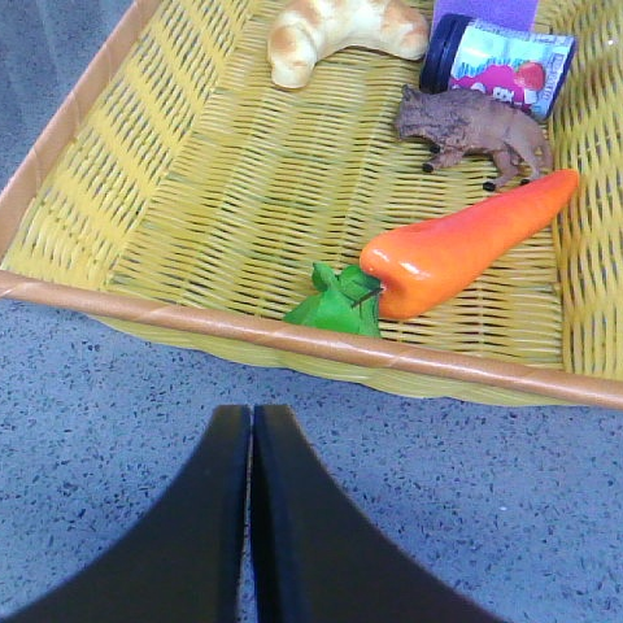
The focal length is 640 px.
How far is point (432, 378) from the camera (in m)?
0.23
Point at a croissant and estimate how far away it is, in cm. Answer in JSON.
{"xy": [310, 29], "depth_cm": 40.7}
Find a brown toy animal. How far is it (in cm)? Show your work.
Location: (464, 122)
Opposite edges: (399, 116), (552, 161)
Size in pixels = sqrt((552 - 399)**2 + (161 - 116)**2) = 159 px
Actual size ~ 8.8 cm
Depth = focal length * actual size / size in pixels = 640 * 8.8 / 159 = 35.4 cm
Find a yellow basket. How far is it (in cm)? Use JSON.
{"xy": [171, 208], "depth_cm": 35.3}
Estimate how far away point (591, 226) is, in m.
0.31
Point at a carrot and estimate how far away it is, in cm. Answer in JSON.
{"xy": [423, 262], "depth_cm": 28.3}
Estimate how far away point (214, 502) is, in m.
0.08
